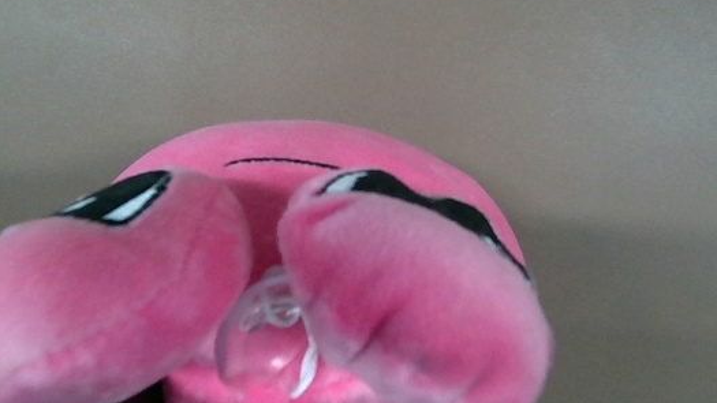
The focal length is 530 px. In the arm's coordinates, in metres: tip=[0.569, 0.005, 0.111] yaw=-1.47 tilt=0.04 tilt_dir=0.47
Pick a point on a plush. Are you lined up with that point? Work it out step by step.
Plush: pixel (322, 288)
Where the gripper would land: (317, 370)
Gap right in the image ≈ 0.007 m
Gap up in the image ≈ 0.047 m
Image right, in the arm's axes = (cos(yaw), sin(yaw)) = (cos(-1.47), sin(-1.47)) = (0.101, -0.995)
Image up, in the arm's axes = (-sin(yaw), cos(yaw)) = (0.995, 0.101)
Move = gap right × image right + gap up × image up = 0.007 × (0.101, -0.995) + 0.047 × (0.995, 0.101) = (0.047, -0.002) m
New position = tip + move = (0.569, 0.005) + (0.047, -0.002) = (0.616, 0.003) m
Distance to move = √(0.047² + (-0.002)²) = 0.047 m
Lined up (within 0.02 m)? 0.047 ≥ 0.02, so no
